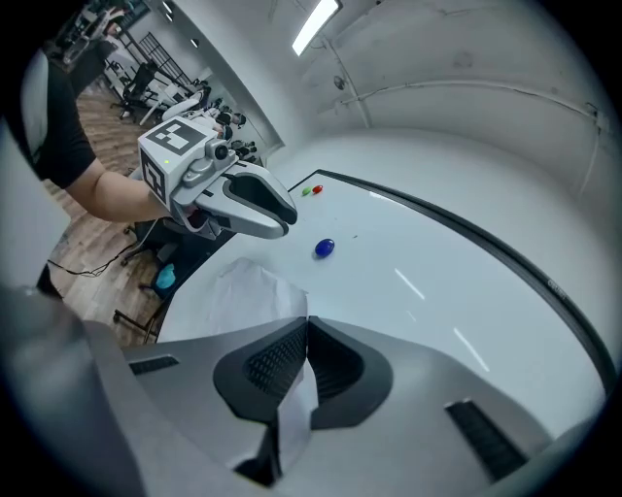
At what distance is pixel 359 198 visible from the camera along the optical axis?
0.809 ft

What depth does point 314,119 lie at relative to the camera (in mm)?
2647

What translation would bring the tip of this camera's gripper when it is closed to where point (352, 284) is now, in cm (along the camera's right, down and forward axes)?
(5.1, -1.2, 4.8)

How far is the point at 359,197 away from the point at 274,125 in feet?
11.544

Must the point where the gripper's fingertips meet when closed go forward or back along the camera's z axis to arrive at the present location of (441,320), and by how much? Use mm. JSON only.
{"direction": "back", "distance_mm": 20}

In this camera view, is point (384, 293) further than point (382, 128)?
No

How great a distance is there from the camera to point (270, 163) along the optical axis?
3011 mm

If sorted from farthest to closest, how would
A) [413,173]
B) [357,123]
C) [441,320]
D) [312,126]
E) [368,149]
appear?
1. [312,126]
2. [357,123]
3. [368,149]
4. [413,173]
5. [441,320]

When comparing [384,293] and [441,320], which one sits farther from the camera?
[384,293]

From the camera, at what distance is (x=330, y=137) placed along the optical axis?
2.193 meters

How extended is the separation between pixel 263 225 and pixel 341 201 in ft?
0.586

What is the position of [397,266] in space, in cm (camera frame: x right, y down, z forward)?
(8.7, 2.0, 13.8)

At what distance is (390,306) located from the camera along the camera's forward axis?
119 mm

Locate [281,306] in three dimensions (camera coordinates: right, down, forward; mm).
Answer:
(-41, 80, 187)

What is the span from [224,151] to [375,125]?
229.2cm

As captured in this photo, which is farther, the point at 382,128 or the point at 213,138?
the point at 382,128

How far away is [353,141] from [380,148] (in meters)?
0.589

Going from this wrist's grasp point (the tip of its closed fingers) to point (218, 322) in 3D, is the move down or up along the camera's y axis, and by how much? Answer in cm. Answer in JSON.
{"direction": "down", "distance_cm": 9.6}

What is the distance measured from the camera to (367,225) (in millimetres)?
193

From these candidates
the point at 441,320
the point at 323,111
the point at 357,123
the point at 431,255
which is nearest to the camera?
the point at 441,320

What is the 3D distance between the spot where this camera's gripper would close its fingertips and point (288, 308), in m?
0.081

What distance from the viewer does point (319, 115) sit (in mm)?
2469

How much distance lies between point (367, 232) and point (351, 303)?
0.094 m

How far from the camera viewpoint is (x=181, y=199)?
11.8 cm

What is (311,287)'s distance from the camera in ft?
0.597

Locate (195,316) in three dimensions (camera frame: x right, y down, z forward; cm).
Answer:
(-30.4, 18.4, 30.4)

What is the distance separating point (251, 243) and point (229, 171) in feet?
0.825
